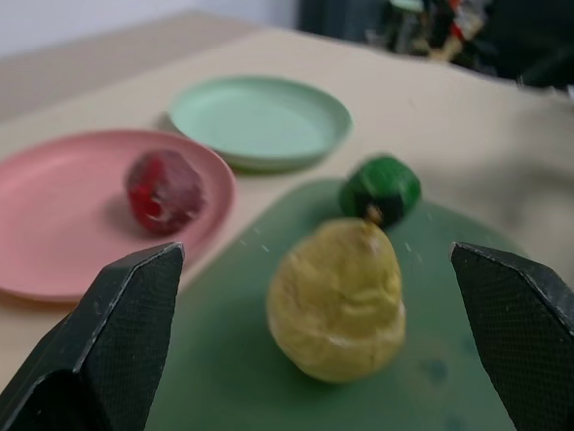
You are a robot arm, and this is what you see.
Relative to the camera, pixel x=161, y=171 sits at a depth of 25.6 cm.
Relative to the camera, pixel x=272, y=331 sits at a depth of 18.0 cm.
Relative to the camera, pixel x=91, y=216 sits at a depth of 28.4 cm.
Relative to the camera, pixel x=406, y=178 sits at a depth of 26.9 cm.
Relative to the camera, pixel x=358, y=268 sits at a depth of 15.7 cm.
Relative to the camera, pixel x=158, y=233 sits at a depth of 27.1 cm.
